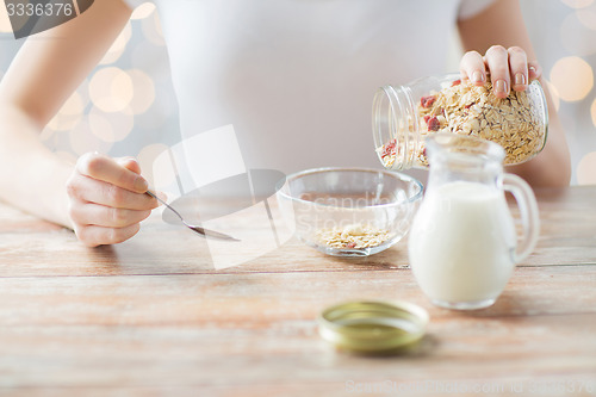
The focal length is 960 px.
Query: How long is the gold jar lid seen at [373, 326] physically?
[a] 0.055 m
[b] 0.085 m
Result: b
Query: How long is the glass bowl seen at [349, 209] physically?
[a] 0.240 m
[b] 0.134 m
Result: b
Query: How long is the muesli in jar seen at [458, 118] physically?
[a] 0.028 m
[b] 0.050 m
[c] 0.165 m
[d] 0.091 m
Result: c
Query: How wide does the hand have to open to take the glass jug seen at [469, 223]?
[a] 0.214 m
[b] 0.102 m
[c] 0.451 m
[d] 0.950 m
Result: b
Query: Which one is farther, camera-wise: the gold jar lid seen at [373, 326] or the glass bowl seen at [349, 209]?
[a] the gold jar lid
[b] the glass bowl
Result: b
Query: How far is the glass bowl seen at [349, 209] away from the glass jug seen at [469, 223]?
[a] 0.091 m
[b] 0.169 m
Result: b
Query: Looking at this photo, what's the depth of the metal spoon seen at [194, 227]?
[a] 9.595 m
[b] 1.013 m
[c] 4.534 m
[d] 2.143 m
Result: b
